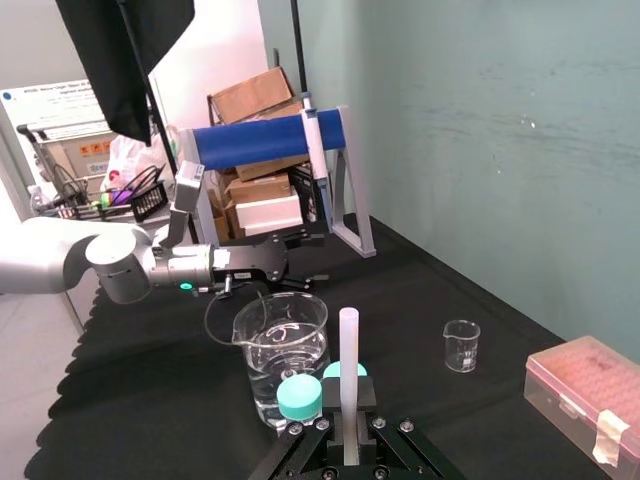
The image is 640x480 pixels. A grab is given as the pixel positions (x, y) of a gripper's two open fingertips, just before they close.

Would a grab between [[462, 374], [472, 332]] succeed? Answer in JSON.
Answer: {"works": true}

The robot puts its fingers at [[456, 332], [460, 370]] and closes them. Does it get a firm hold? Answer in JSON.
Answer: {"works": true}

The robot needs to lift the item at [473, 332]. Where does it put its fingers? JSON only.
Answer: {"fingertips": [[434, 347], [487, 353]]}

